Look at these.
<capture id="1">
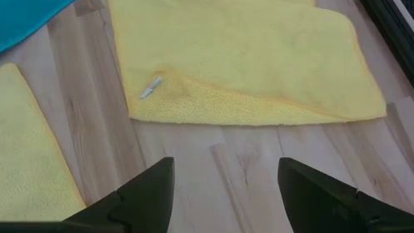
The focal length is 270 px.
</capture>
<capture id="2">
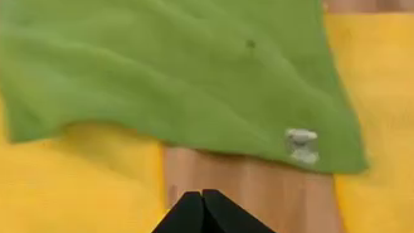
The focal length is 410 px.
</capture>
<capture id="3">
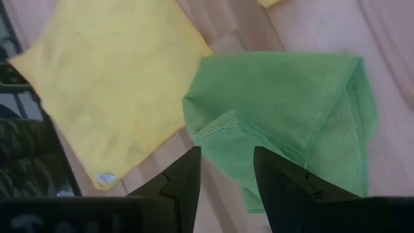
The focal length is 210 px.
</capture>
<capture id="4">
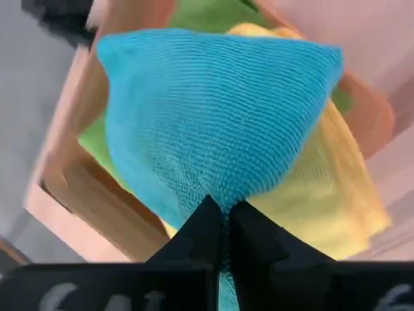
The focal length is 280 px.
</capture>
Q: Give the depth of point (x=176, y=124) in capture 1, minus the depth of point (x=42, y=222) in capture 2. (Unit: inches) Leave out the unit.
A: 2.3
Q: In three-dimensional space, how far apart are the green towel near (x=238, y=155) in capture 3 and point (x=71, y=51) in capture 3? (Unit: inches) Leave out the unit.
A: 12.6
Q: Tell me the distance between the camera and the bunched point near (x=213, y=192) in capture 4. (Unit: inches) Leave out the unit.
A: 4.0
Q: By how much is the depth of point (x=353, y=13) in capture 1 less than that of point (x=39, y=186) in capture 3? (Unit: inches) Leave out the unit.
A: 12.2
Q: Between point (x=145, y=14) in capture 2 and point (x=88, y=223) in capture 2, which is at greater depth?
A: point (x=145, y=14) in capture 2
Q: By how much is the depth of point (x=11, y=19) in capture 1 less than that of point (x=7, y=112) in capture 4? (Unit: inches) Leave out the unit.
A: 48.2
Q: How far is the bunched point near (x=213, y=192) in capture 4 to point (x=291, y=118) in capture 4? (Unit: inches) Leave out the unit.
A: 1.6
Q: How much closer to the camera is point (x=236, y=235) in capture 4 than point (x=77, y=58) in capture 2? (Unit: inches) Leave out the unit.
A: 9.0
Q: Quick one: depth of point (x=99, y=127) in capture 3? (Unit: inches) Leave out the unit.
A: 13.3
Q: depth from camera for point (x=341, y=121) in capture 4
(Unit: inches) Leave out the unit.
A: 6.5
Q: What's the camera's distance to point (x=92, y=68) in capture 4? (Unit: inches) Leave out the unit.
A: 8.2
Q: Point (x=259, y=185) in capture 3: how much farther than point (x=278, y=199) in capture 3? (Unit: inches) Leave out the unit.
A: 0.8
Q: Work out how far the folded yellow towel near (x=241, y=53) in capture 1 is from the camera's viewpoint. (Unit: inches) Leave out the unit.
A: 13.5
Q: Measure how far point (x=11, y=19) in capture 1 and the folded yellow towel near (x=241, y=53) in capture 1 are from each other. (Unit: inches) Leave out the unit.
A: 12.7
